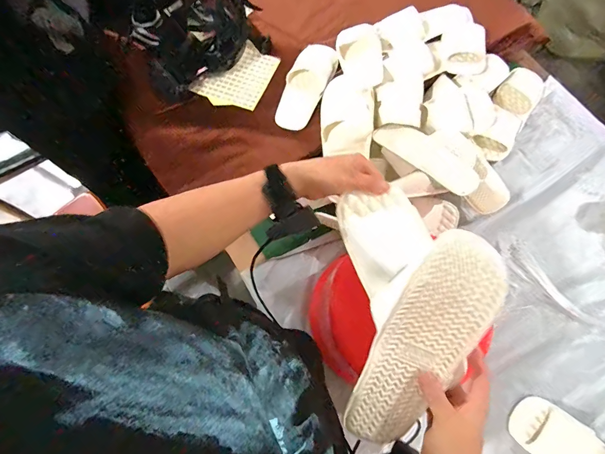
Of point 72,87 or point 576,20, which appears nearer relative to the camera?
point 72,87

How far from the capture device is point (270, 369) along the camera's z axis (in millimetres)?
336

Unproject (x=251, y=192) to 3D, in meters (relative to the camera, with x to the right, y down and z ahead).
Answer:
(-0.065, -0.045, 0.439)

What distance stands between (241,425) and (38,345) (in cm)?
13.5

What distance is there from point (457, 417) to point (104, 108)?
131.9 centimetres

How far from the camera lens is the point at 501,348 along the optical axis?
2.424 ft

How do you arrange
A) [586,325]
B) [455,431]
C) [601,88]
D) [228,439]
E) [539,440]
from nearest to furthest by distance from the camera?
[228,439], [455,431], [539,440], [586,325], [601,88]

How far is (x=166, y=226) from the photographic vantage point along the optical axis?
40.6 cm

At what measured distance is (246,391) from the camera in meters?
0.26

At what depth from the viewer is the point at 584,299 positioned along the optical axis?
2.530 ft

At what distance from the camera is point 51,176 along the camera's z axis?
1.28 meters

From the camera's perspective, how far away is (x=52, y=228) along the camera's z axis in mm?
313

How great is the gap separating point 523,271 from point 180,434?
0.82m

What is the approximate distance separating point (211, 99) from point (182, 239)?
0.50 metres

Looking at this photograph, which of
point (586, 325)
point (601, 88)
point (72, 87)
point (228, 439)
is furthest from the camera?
point (601, 88)

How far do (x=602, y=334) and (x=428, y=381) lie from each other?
0.65m

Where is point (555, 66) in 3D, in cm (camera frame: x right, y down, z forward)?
(136.2, -86.1, 183.7)

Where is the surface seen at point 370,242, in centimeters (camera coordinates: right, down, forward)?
(9.0, 2.0, 45.0)

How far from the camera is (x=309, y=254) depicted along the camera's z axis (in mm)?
791

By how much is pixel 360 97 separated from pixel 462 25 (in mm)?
325

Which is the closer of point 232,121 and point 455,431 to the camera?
point 455,431

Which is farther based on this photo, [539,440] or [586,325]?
[586,325]

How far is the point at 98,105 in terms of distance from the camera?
45.52 inches
